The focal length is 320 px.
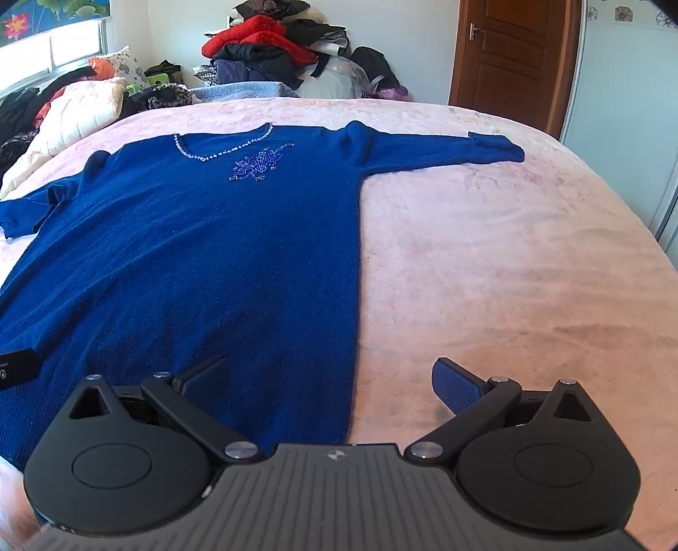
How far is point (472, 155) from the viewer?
0.380 meters

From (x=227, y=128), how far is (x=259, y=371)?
479 millimetres

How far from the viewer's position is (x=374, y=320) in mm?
188

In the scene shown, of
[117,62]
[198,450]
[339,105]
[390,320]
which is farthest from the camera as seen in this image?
[117,62]

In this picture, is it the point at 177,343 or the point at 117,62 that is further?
the point at 117,62

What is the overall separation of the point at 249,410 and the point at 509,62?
2.473 meters

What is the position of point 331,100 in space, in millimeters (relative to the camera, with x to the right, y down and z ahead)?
(-11, -427, 655)

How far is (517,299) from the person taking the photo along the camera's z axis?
20.0 cm

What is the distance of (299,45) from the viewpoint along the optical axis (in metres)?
1.463

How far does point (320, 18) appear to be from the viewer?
5.174 feet

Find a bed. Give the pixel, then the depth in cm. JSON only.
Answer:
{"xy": [488, 263], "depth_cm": 22.7}

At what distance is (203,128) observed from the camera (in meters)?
0.495

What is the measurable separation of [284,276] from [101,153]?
0.428 m

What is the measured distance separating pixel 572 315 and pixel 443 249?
11.9 centimetres

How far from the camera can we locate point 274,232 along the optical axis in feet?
0.818

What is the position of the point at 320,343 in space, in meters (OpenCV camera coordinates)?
(-0.009, 0.035, 0.177)

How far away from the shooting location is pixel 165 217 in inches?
10.46

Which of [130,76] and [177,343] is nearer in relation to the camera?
[177,343]
